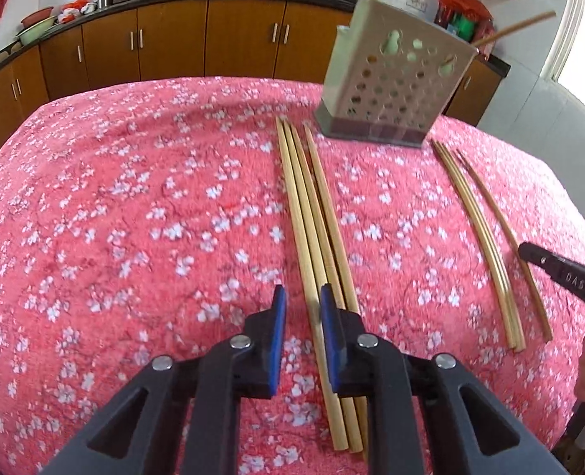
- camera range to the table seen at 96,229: 13.6 cm
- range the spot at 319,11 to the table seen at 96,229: 135.9 cm
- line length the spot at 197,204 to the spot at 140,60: 142.5 cm
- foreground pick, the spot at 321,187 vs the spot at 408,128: The spot at 321,187
